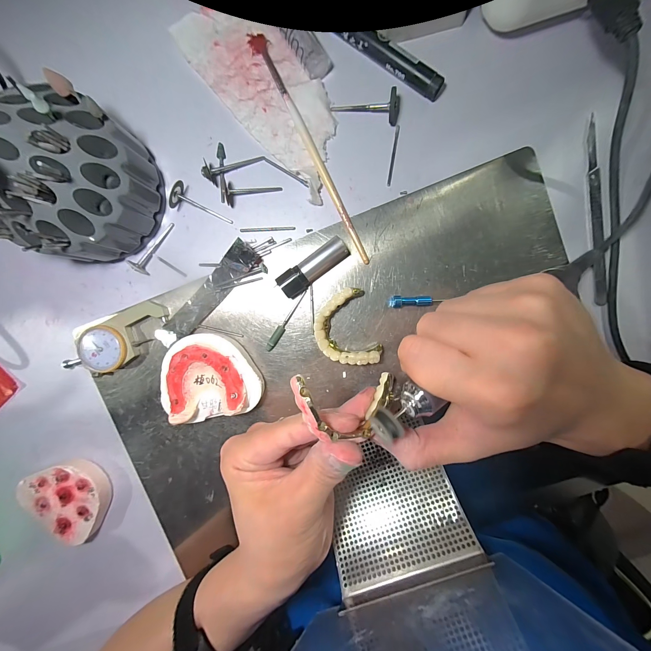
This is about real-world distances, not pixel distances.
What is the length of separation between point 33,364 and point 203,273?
170mm

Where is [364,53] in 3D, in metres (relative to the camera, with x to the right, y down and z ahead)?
(0.029, -0.199, 0.203)

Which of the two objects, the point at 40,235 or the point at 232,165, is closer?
the point at 40,235

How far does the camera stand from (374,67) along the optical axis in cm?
20.5

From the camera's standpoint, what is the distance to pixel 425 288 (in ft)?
0.730

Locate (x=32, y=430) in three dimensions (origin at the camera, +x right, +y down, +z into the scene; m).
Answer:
(-0.261, 0.093, 0.246)

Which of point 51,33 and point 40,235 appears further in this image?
point 51,33

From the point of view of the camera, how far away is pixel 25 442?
24.8 cm

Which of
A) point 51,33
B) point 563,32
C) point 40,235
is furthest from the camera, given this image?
point 51,33

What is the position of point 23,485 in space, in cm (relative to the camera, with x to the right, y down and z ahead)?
(-25.3, 13.4, 23.2)

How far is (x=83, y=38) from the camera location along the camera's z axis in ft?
0.750

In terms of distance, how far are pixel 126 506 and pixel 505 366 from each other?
32.3 centimetres

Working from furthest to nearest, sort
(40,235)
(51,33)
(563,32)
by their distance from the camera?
(51,33) → (563,32) → (40,235)

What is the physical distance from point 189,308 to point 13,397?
179mm

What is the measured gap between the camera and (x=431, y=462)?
0.146 meters

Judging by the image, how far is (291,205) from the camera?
0.725 feet

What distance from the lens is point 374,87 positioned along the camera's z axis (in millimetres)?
212

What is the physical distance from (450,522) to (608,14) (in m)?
0.329

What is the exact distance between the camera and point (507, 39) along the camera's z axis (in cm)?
20.1

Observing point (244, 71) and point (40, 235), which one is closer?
point (40, 235)

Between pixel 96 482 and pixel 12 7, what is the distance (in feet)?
1.258

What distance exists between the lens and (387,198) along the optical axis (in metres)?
0.218

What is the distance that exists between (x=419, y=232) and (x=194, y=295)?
0.190m
